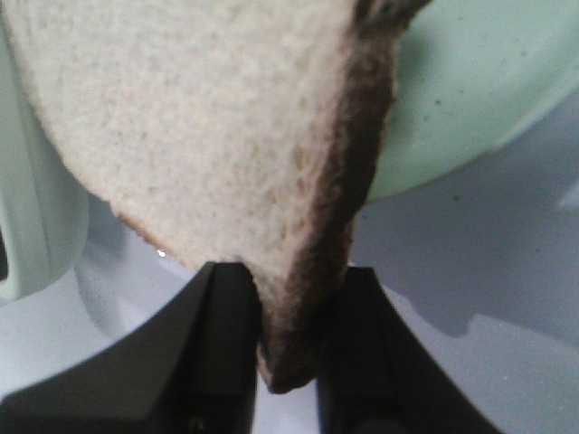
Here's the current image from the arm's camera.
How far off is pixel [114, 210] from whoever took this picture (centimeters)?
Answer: 16.6 cm.
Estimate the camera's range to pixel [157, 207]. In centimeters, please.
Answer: 14.0 cm.
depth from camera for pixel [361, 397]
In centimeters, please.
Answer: 7.2 cm.
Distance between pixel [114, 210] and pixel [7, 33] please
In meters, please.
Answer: 0.070 m.
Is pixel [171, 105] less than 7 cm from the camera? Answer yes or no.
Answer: No.
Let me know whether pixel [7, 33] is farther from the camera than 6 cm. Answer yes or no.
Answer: Yes.
